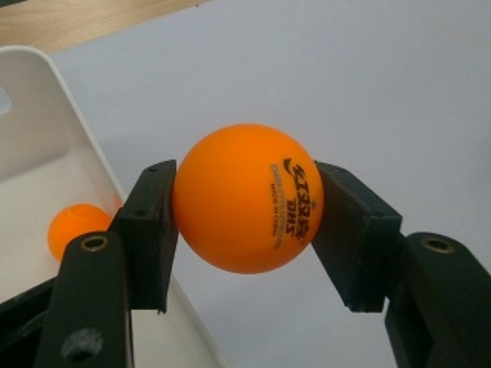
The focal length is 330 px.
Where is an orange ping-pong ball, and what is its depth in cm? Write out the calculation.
Location: (244, 198)
Opposite edges: (174, 199), (324, 199)
Span in pixels = 324 - 174 = 150 px
Physical span ≈ 4.1 cm
Distance = focal length · physical span / span in pixels = 330 · 4.1 / 150 = 9.0 cm
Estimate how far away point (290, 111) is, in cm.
31.2
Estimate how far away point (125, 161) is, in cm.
26.9
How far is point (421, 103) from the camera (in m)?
0.340
